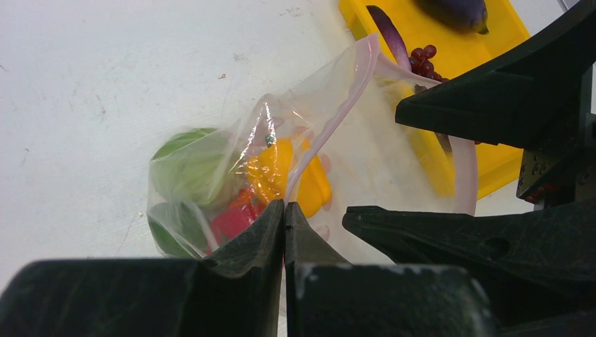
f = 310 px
Out of point x=262, y=226 and point x=155, y=98, which one is the farther away?
Answer: point x=155, y=98
distance camera point x=44, y=234
In metres, please. Roughly is fine. Leave out the unit.
Answer: 0.35
What's the camera's distance to point x=498, y=295 (metres)? Roughly is fine. Leave out the unit.
Answer: 0.11
How far away from the viewer does point x=241, y=88 sit (metres)? Roughly is fine. Leave out the unit.
Answer: 0.43
What's the depth to point x=100, y=45 (metres)? Roughly is fine. Leave out the unit.
Answer: 0.41
